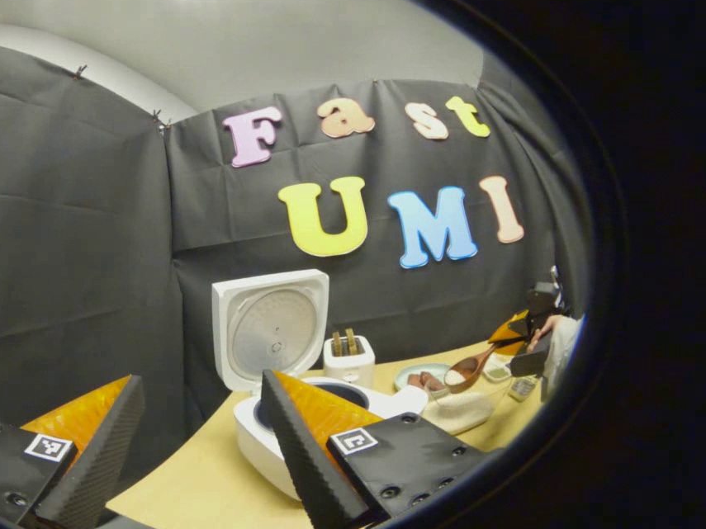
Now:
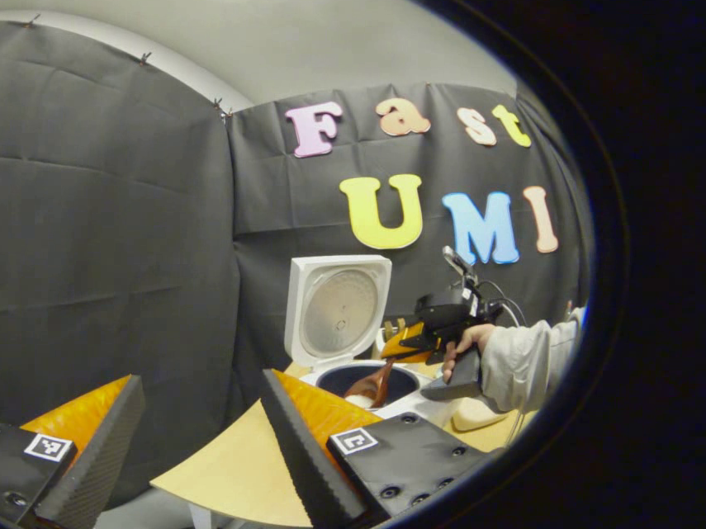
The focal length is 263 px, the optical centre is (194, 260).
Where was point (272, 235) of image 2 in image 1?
[211, 250]
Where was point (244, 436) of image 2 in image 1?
[192, 461]
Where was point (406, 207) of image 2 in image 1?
[350, 211]
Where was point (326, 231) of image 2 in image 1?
[266, 242]
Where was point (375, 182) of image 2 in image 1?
[315, 188]
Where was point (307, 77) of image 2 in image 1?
[253, 82]
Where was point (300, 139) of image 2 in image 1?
[238, 148]
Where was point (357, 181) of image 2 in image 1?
[296, 188]
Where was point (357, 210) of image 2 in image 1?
[298, 218]
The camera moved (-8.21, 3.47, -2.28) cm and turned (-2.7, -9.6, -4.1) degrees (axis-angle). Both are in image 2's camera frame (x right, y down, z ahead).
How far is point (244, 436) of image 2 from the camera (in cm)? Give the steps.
In image 1: (192, 461)
Lens distortion: too large to triangulate
Depth ≈ 46.7 cm
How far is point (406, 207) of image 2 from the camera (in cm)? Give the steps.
In image 1: (350, 211)
Lens distortion: too large to triangulate
Depth ≈ 77.5 cm
